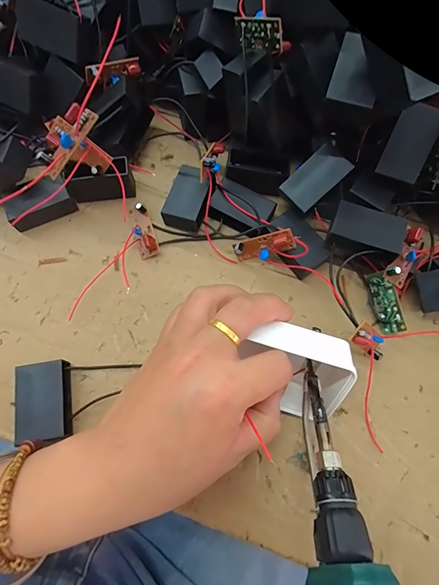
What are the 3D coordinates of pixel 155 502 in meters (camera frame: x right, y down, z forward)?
(-0.029, 0.097, 0.152)

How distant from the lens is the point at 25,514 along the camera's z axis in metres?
0.151

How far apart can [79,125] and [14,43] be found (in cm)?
14.5

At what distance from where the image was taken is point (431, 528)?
200 mm

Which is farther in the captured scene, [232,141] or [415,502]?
[232,141]

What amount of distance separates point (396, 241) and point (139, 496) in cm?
21.2

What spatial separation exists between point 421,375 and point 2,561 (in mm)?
259

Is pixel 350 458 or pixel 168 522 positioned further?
pixel 168 522

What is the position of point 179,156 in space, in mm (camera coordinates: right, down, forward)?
(-35, -119, 289)

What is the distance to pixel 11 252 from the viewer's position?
254mm

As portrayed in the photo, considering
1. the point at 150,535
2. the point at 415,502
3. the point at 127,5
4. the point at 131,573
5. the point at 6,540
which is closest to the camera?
the point at 6,540

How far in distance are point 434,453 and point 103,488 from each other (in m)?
0.203

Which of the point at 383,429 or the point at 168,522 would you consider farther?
the point at 168,522

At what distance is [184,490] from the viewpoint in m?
0.153

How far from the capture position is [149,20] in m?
0.262

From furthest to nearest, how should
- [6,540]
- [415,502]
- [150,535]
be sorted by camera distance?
1. [150,535]
2. [415,502]
3. [6,540]

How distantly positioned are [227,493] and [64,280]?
186mm

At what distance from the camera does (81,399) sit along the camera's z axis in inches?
8.68

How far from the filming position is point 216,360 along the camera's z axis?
0.526 feet

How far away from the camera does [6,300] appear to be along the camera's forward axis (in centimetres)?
24.1

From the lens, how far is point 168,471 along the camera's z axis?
0.486 feet

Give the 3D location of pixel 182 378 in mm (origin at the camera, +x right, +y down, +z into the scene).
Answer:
(-17, 41, 156)

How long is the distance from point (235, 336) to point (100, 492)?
9.5cm
